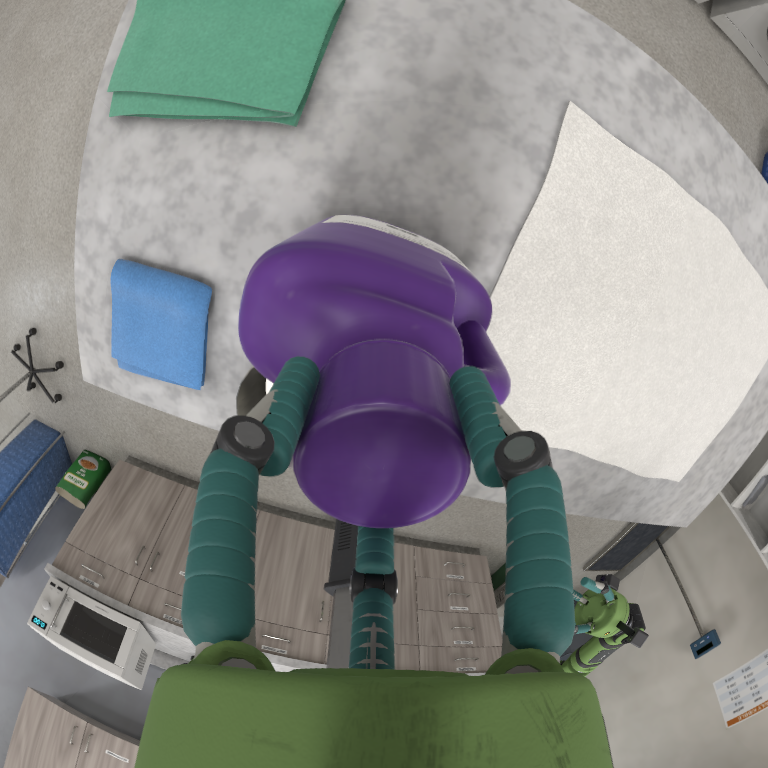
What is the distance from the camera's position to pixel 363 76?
0.267 meters

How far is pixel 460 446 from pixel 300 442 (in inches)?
1.85

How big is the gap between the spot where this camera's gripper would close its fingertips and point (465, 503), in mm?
1943

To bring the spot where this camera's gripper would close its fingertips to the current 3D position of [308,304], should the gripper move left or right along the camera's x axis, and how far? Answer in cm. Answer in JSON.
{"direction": "left", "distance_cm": 3.1}

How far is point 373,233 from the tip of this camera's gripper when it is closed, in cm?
15.4

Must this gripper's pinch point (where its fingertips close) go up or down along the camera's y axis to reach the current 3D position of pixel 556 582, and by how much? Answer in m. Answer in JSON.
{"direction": "down", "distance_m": 0.019}

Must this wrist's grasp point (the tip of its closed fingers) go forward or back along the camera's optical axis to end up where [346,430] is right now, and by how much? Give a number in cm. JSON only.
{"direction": "back", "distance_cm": 2.8}

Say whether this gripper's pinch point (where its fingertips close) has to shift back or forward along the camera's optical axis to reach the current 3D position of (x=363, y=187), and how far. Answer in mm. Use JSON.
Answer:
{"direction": "forward", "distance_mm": 202}

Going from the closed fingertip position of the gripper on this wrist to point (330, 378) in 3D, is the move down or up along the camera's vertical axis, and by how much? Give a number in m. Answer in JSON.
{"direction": "up", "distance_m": 0.019}

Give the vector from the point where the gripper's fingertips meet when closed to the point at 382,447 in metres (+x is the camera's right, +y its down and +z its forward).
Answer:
(0.000, 0.001, -0.025)

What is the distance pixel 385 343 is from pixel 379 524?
6.4 cm

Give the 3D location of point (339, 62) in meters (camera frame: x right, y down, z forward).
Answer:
(-0.044, -0.321, 0.258)

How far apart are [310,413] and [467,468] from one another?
5.1 centimetres

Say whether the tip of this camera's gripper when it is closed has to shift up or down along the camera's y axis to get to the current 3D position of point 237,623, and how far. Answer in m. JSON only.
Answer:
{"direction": "down", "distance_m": 0.022}

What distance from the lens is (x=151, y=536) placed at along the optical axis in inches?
55.30

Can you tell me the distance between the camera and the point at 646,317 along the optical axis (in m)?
0.389

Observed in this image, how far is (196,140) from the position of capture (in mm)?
293

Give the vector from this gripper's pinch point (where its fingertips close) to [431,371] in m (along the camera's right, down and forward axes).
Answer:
(0.017, -0.022, -0.009)

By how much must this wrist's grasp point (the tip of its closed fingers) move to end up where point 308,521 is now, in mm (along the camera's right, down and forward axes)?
(-432, 770, 1807)

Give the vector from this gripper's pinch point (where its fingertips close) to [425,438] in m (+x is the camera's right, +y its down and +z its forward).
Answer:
(0.013, -0.002, -0.027)
